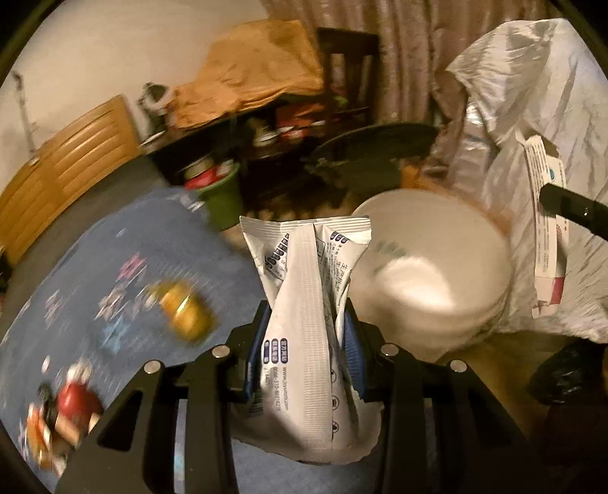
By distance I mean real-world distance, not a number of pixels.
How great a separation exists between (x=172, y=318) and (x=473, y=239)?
0.42 m

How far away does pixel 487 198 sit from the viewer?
399 mm

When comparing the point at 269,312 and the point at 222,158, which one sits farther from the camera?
the point at 222,158

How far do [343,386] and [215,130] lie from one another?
1318 millimetres

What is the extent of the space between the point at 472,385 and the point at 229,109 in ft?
4.36

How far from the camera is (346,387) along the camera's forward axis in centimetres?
7.9

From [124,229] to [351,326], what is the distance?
660mm

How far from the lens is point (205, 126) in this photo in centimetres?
98.1

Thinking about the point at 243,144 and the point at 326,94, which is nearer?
the point at 326,94

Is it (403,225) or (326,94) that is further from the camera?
(326,94)

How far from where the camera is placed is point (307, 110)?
3.688 ft

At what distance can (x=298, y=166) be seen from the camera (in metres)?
1.31

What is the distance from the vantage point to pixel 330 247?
0.12 m

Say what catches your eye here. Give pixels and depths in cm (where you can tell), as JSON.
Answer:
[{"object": "white foil wrapper", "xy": [308, 304], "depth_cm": 9.6}, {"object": "white bucket", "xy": [429, 266], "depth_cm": 35.4}, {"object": "bed", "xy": [95, 266]}]

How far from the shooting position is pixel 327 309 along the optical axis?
102mm

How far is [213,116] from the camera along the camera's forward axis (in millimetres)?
1024

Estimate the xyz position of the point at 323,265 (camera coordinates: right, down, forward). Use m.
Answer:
(0.009, 0.007, 0.120)

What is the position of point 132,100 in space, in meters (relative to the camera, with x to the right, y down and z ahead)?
(-1.239, -1.074, 1.047)
